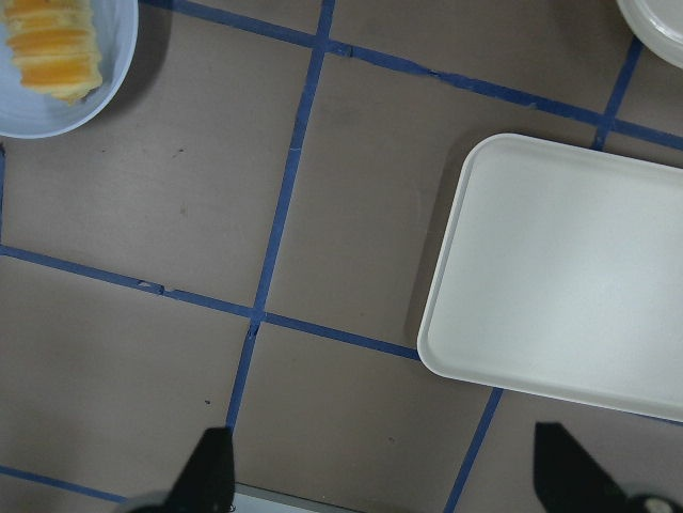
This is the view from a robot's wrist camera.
### Would you say the bread @ (52, 49) sits under 0.5 m away from the camera? (yes/no)
yes

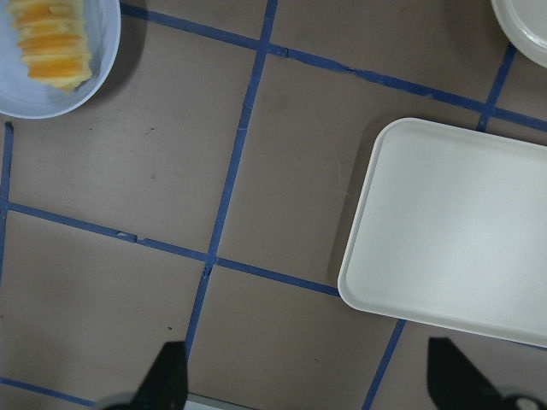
### Would you say the point at (34, 306) sits under 0.8 m away from the camera? (yes/no)
yes

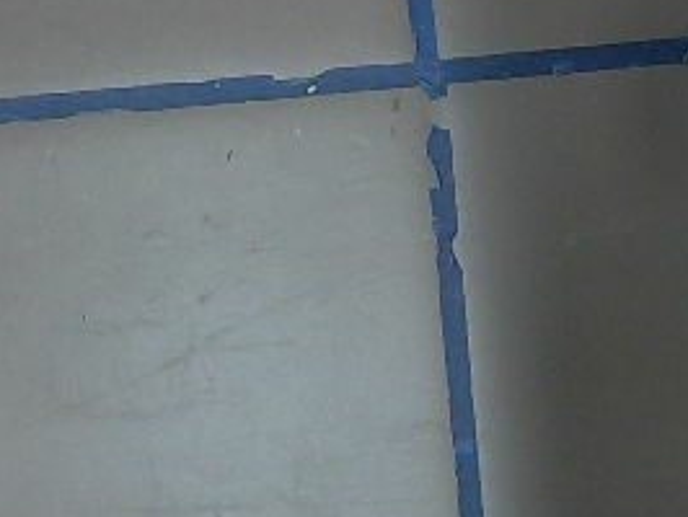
### Would you say the point at (86, 414) sits under 0.7 m away from the camera? (yes/no)
yes

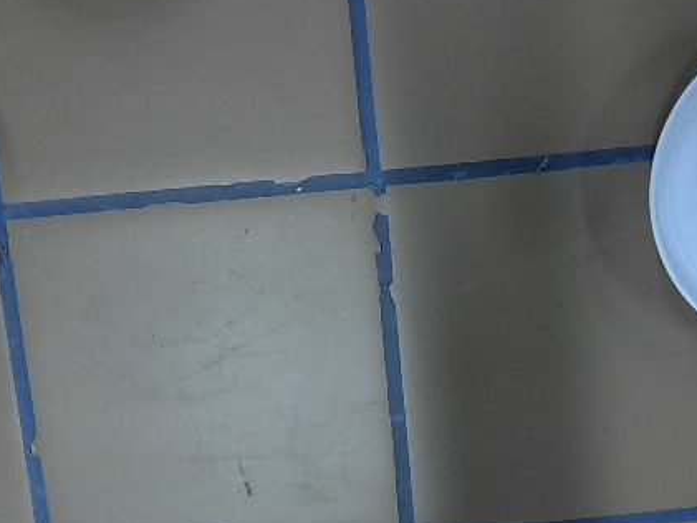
### Would you say the point at (277, 494) sits under 1.2 m away from the camera? (yes/no)
yes

